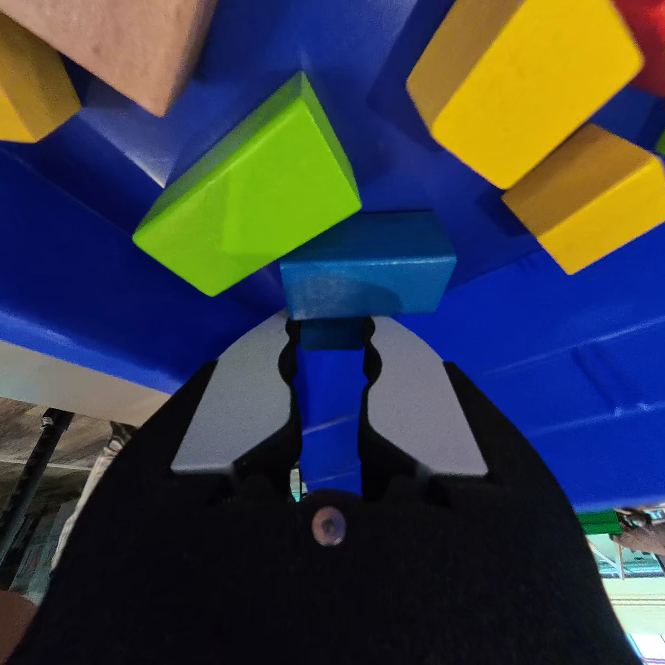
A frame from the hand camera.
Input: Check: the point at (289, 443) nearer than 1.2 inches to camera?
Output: no
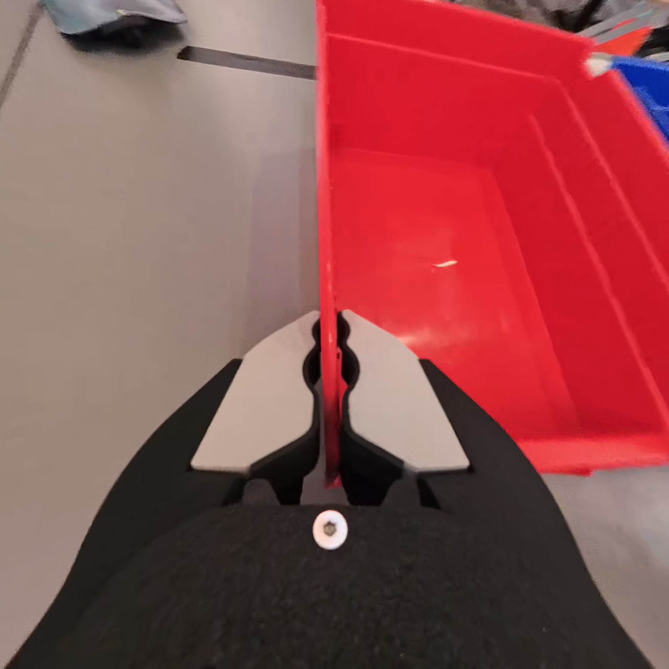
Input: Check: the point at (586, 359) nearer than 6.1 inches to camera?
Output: no
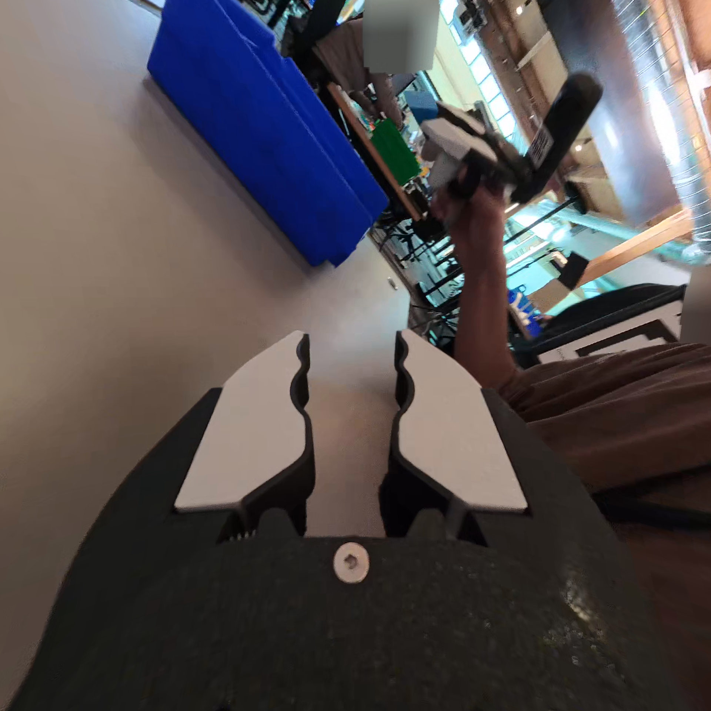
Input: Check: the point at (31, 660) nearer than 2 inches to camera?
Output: no
